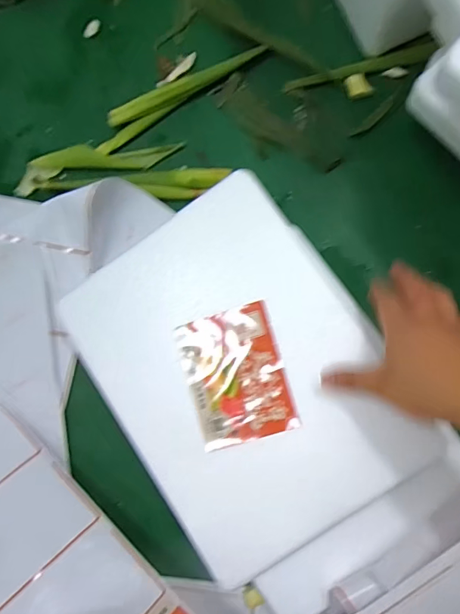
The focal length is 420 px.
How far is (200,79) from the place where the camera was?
52.1 cm

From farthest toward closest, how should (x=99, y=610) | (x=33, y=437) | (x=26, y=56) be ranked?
1. (x=26, y=56)
2. (x=33, y=437)
3. (x=99, y=610)

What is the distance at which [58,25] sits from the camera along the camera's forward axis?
531 mm

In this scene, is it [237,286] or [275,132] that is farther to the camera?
[275,132]

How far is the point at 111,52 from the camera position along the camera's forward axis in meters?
0.541

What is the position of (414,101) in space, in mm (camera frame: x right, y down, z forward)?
(182, -201, 424)

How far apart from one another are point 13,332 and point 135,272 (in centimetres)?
17.4

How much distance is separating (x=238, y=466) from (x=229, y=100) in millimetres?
414

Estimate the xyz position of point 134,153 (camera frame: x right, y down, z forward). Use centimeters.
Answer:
(-11.3, -18.0, 51.7)

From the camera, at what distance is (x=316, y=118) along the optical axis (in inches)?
19.68

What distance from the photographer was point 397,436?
1.262 ft

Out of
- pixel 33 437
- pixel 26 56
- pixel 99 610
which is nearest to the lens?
pixel 99 610

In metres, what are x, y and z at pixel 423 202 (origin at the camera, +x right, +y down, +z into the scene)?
(0.217, -0.116, 0.475)

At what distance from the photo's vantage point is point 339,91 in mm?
498

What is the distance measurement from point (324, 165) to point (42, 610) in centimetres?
52.8

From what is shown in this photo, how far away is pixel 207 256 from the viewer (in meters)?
0.441

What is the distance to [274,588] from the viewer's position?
0.408m

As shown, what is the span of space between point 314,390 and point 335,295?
9.6 cm

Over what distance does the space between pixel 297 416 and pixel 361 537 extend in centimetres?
14.5

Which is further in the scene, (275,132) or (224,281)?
(275,132)

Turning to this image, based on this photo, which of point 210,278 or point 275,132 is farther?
point 275,132

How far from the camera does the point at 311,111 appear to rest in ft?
1.645

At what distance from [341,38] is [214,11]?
155mm
